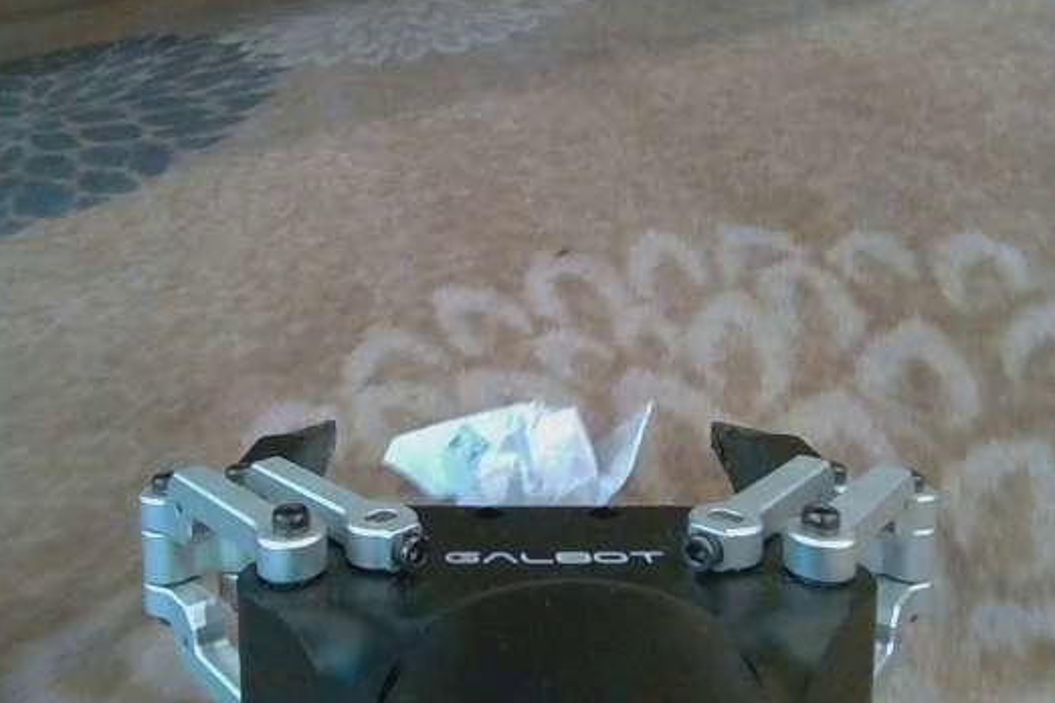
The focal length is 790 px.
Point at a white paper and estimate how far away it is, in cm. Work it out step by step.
Location: (526, 453)
Edge pixels: (387, 453), (637, 453)
Size in the image = 637 − 387 = 250 px
Physical size ≈ 8.5 cm
Depth = focal length × physical size ÷ size in the image = 790 × 8.5 ÷ 250 = 26.9 cm
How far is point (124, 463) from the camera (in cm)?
28.3
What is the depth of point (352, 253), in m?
0.38
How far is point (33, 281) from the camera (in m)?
0.40
